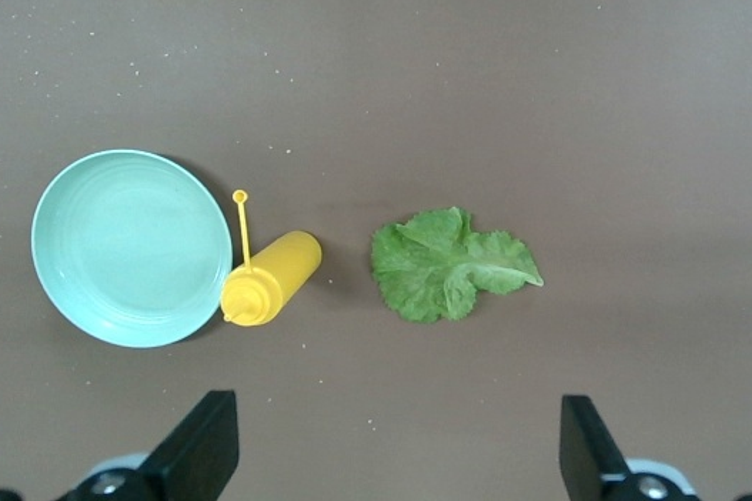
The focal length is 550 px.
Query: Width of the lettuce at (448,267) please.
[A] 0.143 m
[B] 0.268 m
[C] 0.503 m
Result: [A]
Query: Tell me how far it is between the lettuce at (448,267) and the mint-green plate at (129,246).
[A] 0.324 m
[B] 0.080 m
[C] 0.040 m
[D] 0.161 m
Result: [A]
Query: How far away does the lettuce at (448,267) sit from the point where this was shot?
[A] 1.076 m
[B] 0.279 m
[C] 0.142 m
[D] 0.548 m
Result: [D]
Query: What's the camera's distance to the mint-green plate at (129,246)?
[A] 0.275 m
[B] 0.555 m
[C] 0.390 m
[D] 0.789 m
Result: [B]
